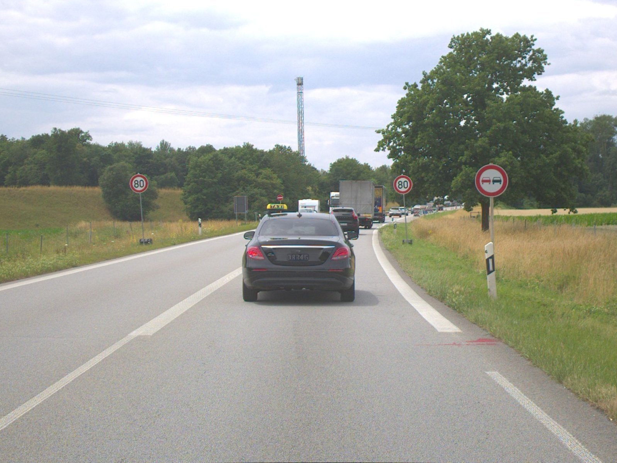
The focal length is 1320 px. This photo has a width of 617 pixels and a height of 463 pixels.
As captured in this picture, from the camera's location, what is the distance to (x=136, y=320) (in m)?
17.8

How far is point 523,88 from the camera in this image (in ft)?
245

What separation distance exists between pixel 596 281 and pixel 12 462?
21089mm

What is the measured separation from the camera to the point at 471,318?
1806 centimetres

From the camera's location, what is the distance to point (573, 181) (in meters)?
73.8

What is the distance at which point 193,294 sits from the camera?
2335 centimetres

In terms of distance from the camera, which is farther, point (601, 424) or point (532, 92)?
point (532, 92)

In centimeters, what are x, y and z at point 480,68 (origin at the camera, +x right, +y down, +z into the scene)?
(978, -923, 7508)

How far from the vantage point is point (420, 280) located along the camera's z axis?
28153 mm

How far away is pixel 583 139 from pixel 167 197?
31074 millimetres

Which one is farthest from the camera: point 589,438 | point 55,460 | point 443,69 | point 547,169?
point 443,69

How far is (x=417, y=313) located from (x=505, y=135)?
5439cm

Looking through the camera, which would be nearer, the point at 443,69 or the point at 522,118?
the point at 522,118

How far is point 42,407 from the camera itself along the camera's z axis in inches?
395

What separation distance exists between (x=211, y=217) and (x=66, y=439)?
61.5m

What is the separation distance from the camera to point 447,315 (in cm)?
1868

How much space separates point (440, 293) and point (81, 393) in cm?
1361

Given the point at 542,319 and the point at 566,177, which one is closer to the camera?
the point at 542,319

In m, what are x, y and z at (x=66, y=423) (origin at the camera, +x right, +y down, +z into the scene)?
(-1.70, 1.34, 9.28)

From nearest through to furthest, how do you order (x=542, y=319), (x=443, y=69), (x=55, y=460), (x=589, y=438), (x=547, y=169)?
(x=55, y=460) → (x=589, y=438) → (x=542, y=319) → (x=547, y=169) → (x=443, y=69)

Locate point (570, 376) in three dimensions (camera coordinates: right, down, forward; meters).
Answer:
(2.25, 1.23, 11.32)

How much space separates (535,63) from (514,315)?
61205 millimetres

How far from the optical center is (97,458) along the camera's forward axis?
7.93 metres
